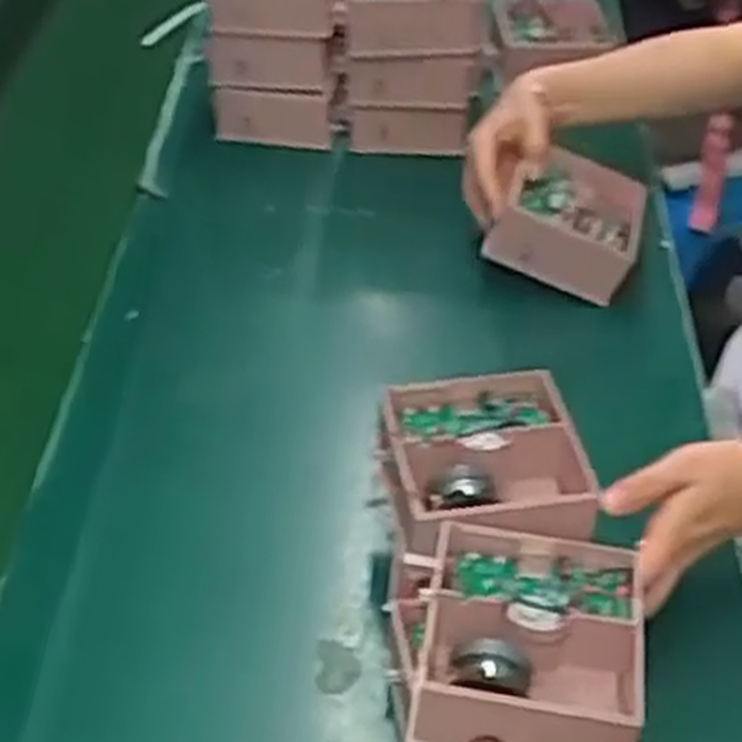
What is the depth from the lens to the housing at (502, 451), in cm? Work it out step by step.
Edges: (386, 475), (595, 476)
Real size across the line of sight ≈ 11.6 cm
Size in the image = √((595 − 386)² + (476 − 475)²) = 209 px
Focal length ≈ 1160 px
Depth = focal length × real size ÷ size in the image = 1160 × 11.6 ÷ 209 = 64.4 cm
